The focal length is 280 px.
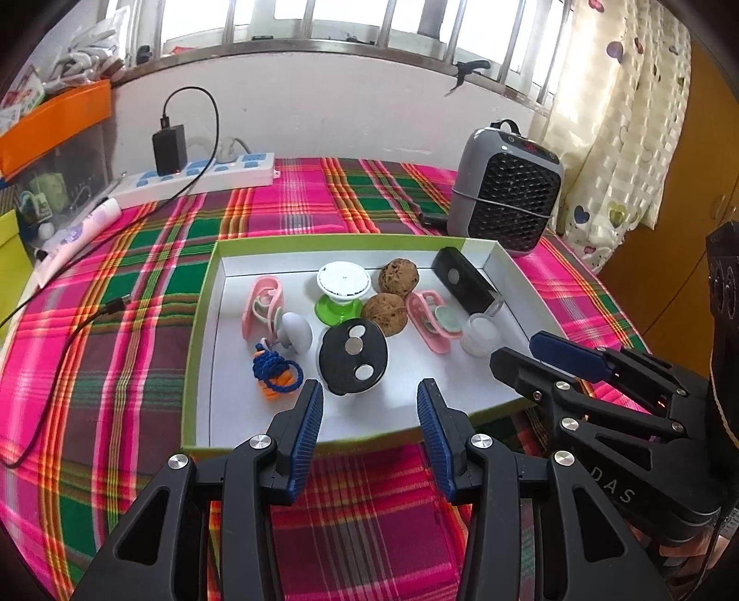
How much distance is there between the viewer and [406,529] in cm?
11.2

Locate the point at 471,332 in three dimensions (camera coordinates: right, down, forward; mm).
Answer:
(70, 12, 186)

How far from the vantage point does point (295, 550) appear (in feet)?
0.319

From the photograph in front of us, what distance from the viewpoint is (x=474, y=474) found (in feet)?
0.220

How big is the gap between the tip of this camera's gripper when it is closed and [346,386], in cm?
2.1

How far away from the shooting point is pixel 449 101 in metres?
0.438

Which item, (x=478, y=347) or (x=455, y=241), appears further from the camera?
(x=455, y=241)

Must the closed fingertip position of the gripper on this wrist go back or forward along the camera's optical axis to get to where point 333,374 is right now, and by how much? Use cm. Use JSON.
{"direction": "forward", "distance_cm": 2.0}

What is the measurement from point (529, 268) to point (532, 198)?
8.9 centimetres

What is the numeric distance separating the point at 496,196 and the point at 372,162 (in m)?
0.283

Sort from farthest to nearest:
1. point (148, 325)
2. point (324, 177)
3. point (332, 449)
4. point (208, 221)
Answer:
point (324, 177) > point (208, 221) > point (148, 325) > point (332, 449)

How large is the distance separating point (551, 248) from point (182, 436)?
0.461 meters

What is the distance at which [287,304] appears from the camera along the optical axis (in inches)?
7.72

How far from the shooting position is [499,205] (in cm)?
23.9

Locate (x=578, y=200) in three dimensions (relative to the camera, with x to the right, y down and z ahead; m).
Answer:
(0.537, -0.291, 0.540)

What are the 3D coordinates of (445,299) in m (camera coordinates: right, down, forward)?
(0.062, -0.012, 0.226)

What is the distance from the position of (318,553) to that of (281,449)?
3.07 inches

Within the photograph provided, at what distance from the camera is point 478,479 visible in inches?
2.56

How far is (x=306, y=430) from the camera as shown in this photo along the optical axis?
3.50 inches

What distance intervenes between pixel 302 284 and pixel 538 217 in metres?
0.242

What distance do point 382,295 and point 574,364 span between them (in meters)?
0.130

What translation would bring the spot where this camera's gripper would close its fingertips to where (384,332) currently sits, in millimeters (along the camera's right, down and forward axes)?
(10, -24, 47)

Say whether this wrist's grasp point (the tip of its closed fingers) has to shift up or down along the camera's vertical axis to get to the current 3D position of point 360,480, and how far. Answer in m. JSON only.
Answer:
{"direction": "down", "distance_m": 0.049}

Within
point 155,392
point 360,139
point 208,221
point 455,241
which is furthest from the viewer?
point 360,139

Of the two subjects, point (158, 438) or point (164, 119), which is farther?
point (164, 119)

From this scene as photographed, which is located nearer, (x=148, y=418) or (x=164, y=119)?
(x=148, y=418)

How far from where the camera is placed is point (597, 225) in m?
0.557
